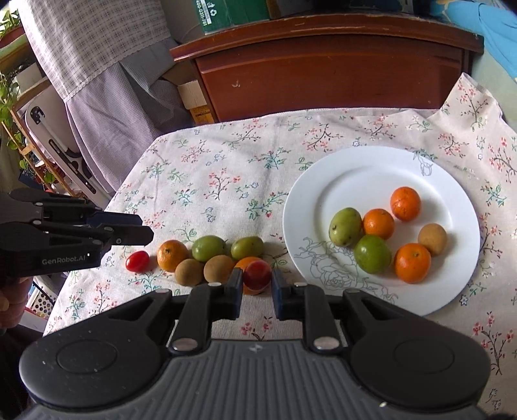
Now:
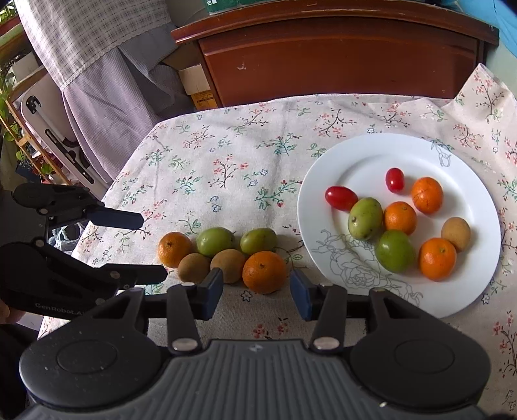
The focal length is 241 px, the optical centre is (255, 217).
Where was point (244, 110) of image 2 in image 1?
[238, 126]
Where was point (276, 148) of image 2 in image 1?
[266, 162]
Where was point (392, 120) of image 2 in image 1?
[378, 132]
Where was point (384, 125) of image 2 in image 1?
[369, 138]
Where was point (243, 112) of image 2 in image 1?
[238, 127]
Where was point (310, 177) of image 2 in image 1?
[296, 188]
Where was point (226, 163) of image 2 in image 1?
[220, 177]
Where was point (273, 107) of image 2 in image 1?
[265, 122]
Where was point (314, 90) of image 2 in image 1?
[304, 106]
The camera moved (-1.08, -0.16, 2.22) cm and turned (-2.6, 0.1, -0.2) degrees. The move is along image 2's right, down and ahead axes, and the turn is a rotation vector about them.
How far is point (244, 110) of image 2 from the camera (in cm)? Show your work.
Same point in image 1: (238, 126)
Lens distortion: too large to triangulate
Depth by eye ≈ 35.6 cm
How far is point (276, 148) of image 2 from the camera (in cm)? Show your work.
Same point in image 1: (266, 162)
Lens distortion: small
Corrected for the turn = (266, 162) rotated by (2.6, -0.1, 0.2) degrees = (266, 150)
Parallax in x = 266 - 276 = -10 px
Pixels from centre = 266 - 255 = 11 px
Depth = (focal length · move right - pixels from centre · move ahead) / parallax = (241 · (-1.08) - 11 · 2.22) / (-10) = (-260.28 - 24.42) / (-10) = -284.7 / (-10) = 28.5 cm
